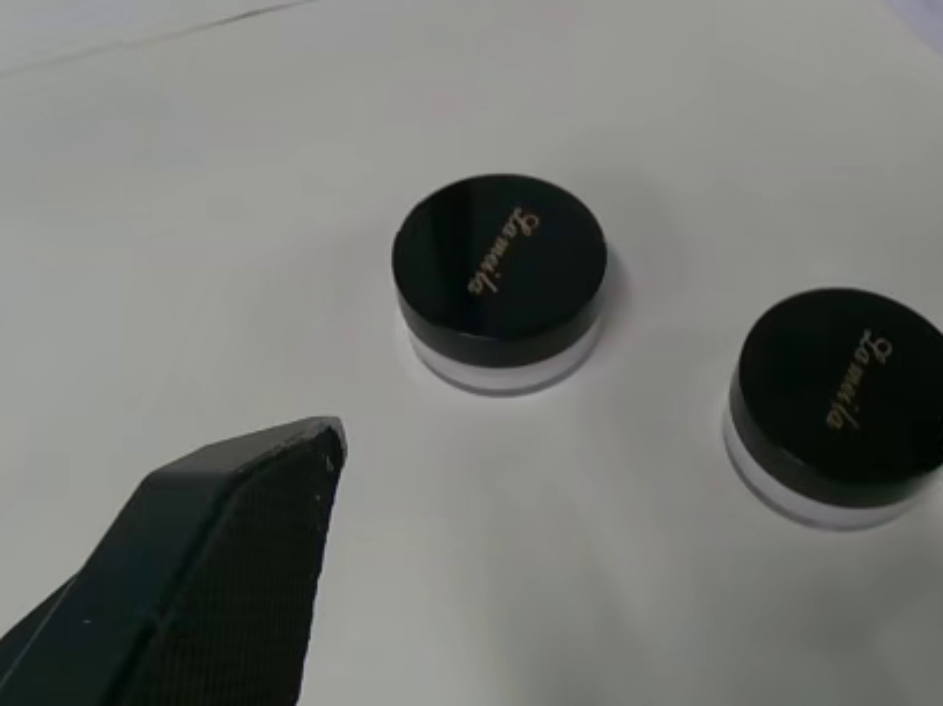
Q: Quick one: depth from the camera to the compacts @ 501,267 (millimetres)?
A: 217
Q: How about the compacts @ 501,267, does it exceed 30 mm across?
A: Yep.
